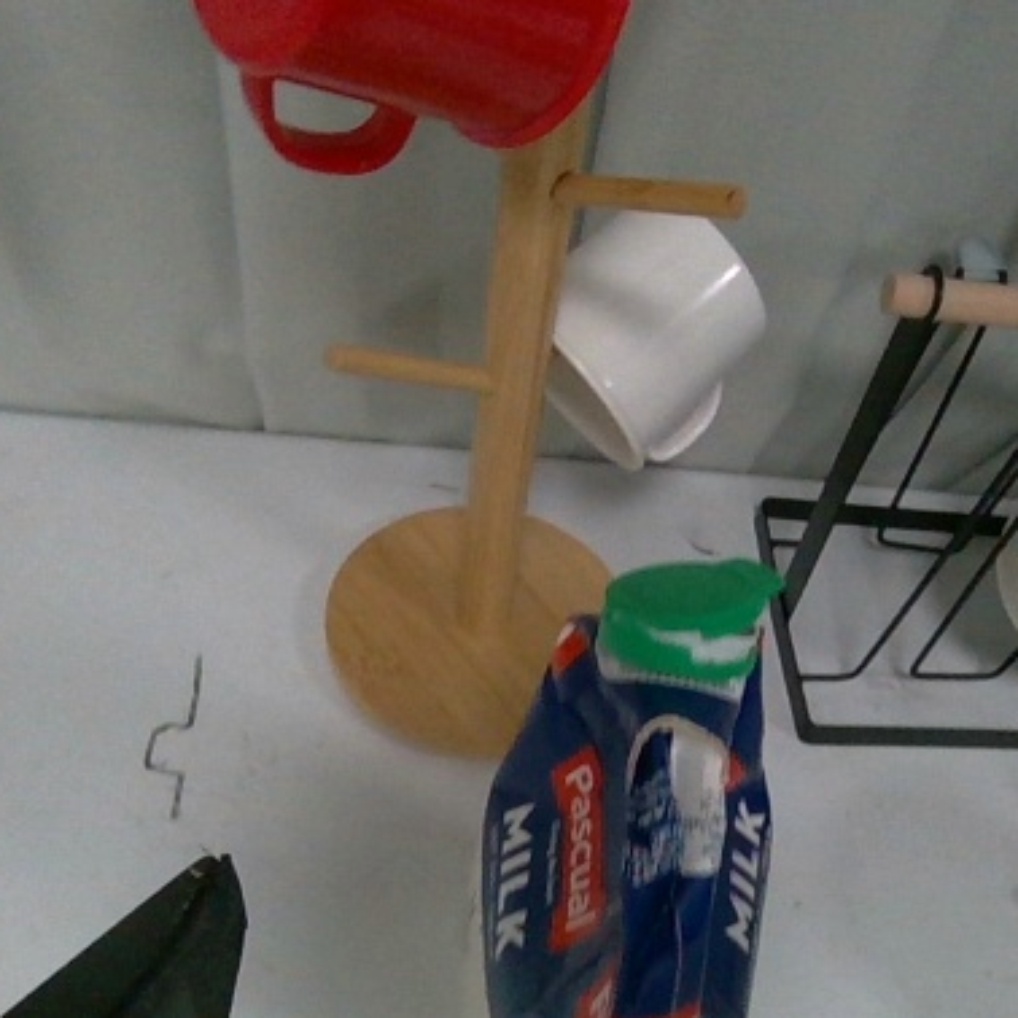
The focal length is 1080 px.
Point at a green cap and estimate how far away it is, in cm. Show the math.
Position in the image: (677, 618)
Opposite edges: (607, 601), (756, 626)
Size in pixels = sqrt((756 - 607)^2 + (626 - 601)^2) = 151 px
Physical size ≈ 2.8 cm
Depth = focal length * physical size / size in pixels = 1080 * 2.8 / 151 = 20.0 cm
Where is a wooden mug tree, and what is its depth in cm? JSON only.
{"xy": [448, 604], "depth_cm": 44.4}
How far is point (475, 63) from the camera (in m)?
0.22
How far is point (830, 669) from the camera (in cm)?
46.5
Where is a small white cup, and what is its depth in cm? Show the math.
Position in the image: (658, 294)
Opposite edges: (564, 416), (731, 248)
Size in pixels = sqrt((731 - 564)^2 + (416 - 248)^2) = 237 px
Physical size ≈ 8.1 cm
Depth = focal length * physical size / size in pixels = 1080 * 8.1 / 237 = 36.9 cm
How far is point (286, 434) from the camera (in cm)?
50.9
